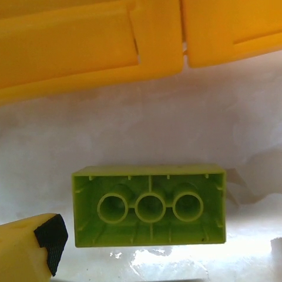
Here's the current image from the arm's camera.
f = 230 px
Query: Before grasping the orange bins at column 80, row 47, should you move the gripper right? Yes or no?
Result: No
Query: Alignment to the lime brick at column 149, row 204, two components please: lateral and vertical. Give it in centimeters.
Result: Left 1.3 centimeters and up 0.1 centimeters
Query: Tell me the along-axis distance from the gripper's tips to the orange bins at column 80, row 47. Give it in centimeters.
Result: Roughly 1.0 centimeters
Query: Vertical misalignment, gripper frame, to the orange bins at column 80, row 47: how much and which way in centimeters?
Result: Up 6.7 centimeters
Query: What forward distance along the gripper's pointing direction separates the fingertips from the lime brick at column 149, row 204 in centimeters?
Result: Roughly 1.2 centimeters
